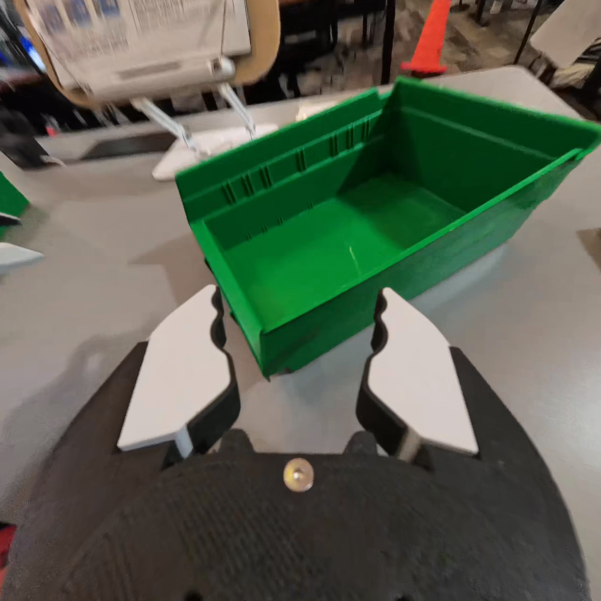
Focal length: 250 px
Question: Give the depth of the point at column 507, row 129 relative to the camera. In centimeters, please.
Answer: Roughly 22.4 centimeters from the viewpoint.

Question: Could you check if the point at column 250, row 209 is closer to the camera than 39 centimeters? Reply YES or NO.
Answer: YES.

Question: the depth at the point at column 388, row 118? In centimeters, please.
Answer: 31.4 centimeters from the camera.

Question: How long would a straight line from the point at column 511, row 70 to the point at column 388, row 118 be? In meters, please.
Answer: The distance is about 0.400 meters.

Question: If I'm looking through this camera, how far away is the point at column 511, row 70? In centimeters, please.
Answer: About 48.2 centimeters from the camera.

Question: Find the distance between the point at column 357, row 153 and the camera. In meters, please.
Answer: Around 0.321 meters.

